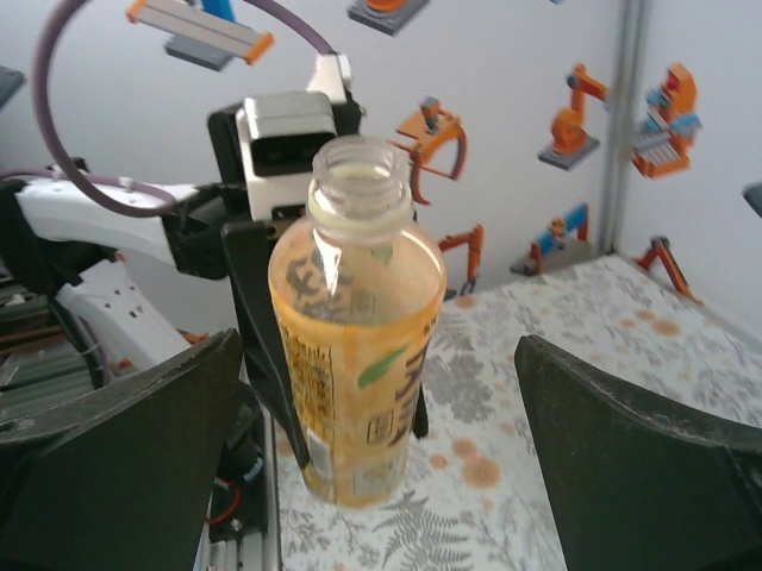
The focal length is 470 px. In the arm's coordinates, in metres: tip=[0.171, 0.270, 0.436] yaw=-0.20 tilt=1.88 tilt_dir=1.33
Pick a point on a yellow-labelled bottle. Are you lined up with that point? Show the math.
Yellow-labelled bottle: at (358, 276)
Going straight down, the gripper lands at: (377, 343)
Error right in the image ≈ -0.003 m
Error up in the image ≈ 0.005 m
Image right, in the arm's axes = (cos(yaw), sin(yaw)) = (cos(-0.20), sin(-0.20)) = (0.980, -0.199)
Image up, in the arm's axes = (-sin(yaw), cos(yaw)) = (0.199, 0.980)
Move = error right × image right + error up × image up = -0.003 × (0.980, -0.199) + 0.005 × (0.199, 0.980) = (-0.002, 0.005) m
Target = tip + move = (0.171, 0.270) + (-0.002, 0.005) = (0.169, 0.275) m
Length of the move = √((-0.002)² + 0.005²) = 0.005 m
Lined up (within 0.02 m)? 0.005 < 0.02, so yes
